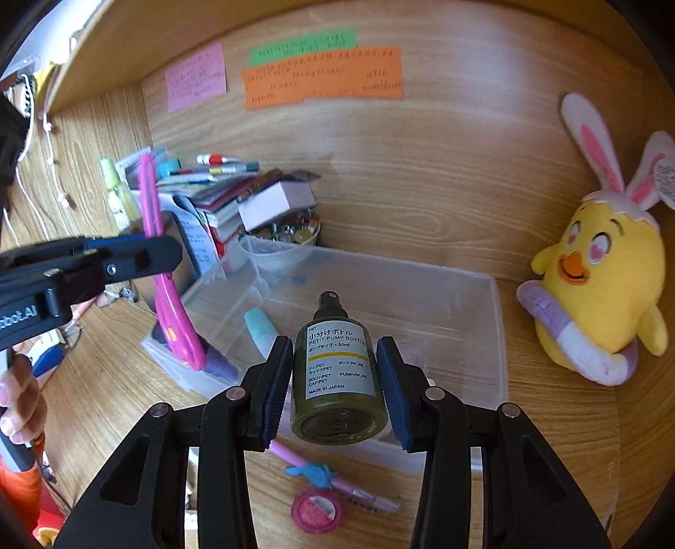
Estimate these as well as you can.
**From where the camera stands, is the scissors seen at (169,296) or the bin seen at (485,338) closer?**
The scissors

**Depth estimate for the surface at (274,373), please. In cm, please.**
9.0cm

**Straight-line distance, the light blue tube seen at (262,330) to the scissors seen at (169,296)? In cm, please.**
13.1cm

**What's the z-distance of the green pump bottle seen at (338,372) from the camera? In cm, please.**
9.6cm

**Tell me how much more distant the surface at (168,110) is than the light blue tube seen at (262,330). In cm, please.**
7.1cm

